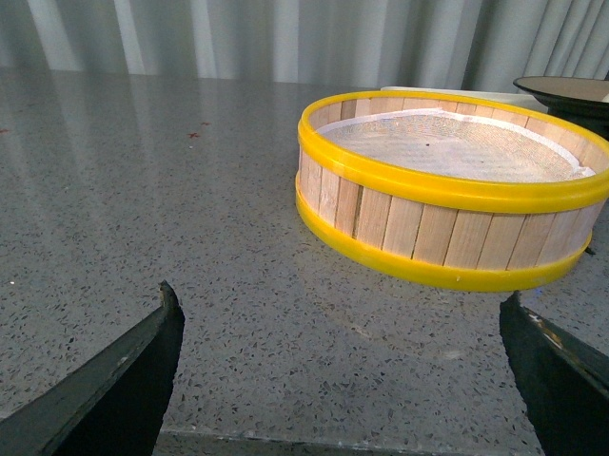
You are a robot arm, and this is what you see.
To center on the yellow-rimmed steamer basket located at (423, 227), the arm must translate right.
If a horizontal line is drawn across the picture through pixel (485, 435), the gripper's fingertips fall above it.
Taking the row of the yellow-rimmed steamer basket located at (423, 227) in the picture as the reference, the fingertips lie below it.
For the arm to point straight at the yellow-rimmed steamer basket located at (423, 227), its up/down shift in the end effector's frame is 0.032 m down.
